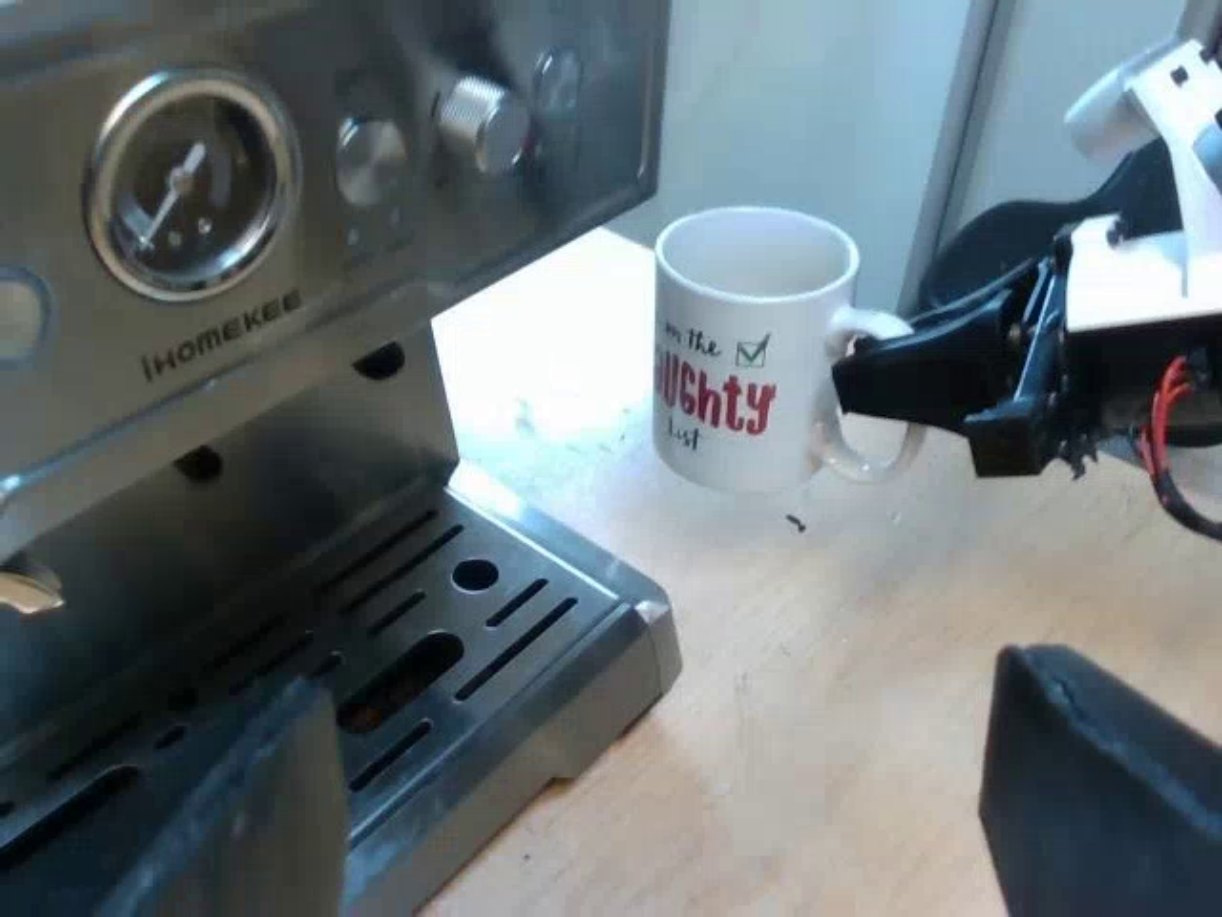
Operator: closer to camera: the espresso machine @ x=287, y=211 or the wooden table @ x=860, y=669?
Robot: The espresso machine.
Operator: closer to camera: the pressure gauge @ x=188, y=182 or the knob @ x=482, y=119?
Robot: The pressure gauge.
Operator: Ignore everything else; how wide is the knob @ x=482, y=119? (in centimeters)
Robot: 2.2 centimeters.
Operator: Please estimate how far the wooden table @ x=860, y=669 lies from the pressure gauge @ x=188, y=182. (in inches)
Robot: 14.5 inches.
